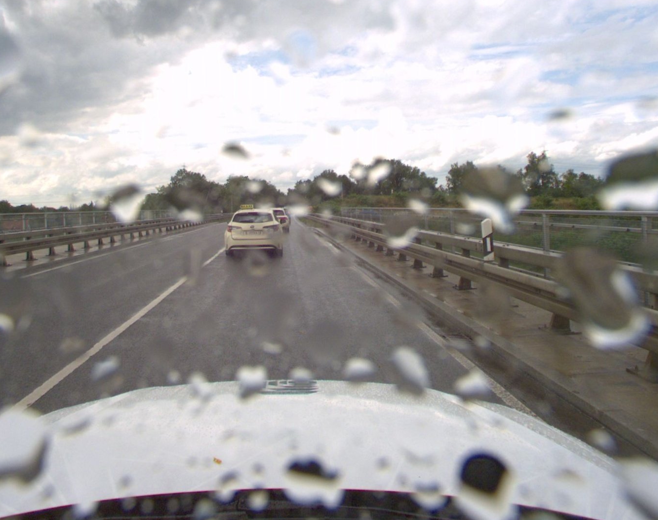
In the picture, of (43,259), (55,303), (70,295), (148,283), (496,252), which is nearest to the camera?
(496,252)

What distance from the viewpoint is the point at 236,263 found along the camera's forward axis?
1320cm

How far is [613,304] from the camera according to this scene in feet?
13.7

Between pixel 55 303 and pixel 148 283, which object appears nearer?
pixel 55 303

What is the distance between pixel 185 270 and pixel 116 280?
180cm

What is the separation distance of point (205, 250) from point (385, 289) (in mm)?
9441

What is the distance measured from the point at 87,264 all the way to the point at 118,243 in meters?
6.64

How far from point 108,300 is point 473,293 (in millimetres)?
5795

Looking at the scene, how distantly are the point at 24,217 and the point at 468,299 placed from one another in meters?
17.8

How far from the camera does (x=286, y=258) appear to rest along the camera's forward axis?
13.5m

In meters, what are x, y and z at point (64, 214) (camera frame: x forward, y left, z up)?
(21.21, 12.72, 2.11)

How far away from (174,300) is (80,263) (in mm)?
6918

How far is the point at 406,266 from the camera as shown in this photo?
11.1 meters

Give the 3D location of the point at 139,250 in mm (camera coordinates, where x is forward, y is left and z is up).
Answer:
(16460, 6876, 335)

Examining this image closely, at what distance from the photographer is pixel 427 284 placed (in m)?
8.62

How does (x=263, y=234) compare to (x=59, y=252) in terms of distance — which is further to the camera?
(x=59, y=252)

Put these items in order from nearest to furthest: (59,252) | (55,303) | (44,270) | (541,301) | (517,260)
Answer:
(541,301) < (517,260) < (55,303) < (44,270) < (59,252)

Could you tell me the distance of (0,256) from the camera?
35.0 ft

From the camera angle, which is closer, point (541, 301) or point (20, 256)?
point (541, 301)

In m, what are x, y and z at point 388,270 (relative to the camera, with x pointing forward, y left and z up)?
(10.52, -1.23, -0.19)

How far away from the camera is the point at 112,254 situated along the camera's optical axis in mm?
14963

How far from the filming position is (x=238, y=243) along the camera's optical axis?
13364 mm

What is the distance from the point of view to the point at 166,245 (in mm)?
18250
